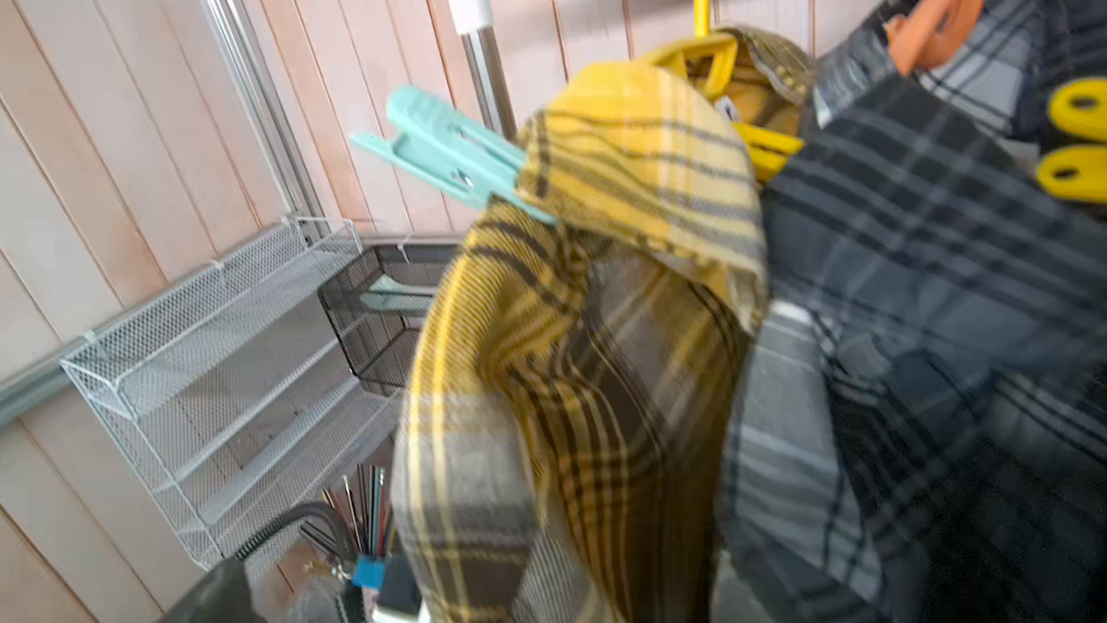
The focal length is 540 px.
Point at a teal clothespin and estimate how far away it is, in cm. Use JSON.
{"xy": [445, 158], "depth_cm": 16.7}
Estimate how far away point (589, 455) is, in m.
0.175
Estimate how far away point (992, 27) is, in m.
0.217
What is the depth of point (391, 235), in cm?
76.4
